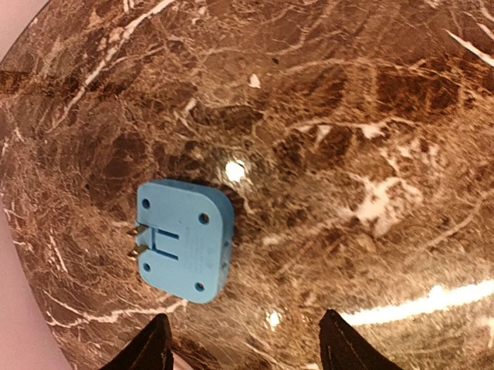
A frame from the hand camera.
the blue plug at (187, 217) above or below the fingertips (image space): above
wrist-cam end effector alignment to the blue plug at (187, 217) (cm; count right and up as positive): [-2.9, 2.0]
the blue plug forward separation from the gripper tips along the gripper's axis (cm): 4.9
